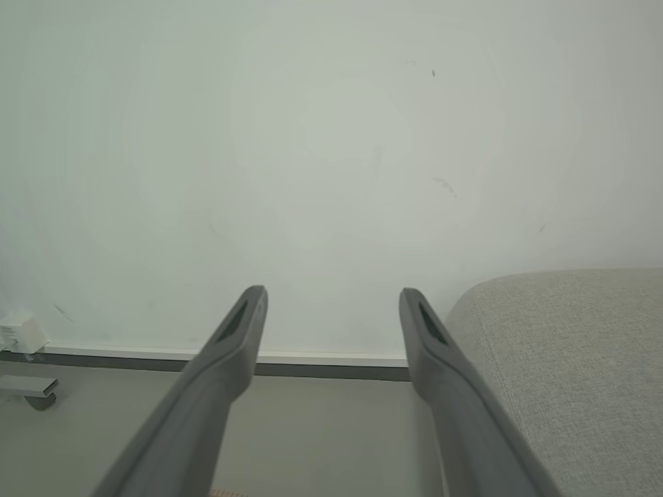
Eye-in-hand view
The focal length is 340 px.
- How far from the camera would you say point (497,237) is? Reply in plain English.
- The depth of point (497,237) is 57.0 cm.
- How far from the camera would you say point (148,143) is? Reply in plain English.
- The depth of point (148,143) is 60.5 cm.
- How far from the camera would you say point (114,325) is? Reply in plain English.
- The depth of point (114,325) is 80.5 cm.
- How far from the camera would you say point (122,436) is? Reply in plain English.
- The depth of point (122,436) is 65.6 cm.
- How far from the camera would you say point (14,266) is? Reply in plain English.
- The depth of point (14,266) is 78.0 cm.
